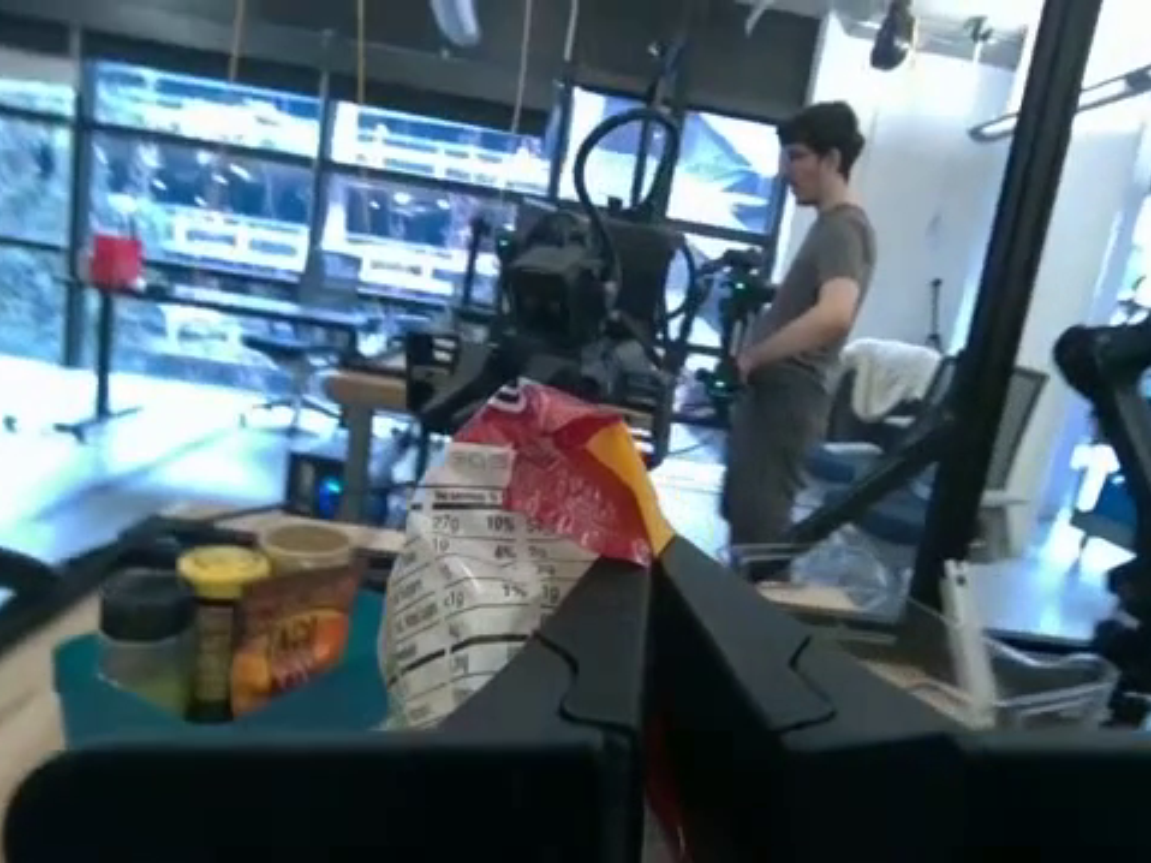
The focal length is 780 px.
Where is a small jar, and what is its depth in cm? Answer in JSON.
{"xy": [150, 599], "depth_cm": 39.9}
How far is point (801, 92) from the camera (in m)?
4.46
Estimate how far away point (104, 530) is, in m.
2.79
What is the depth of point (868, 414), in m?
3.65
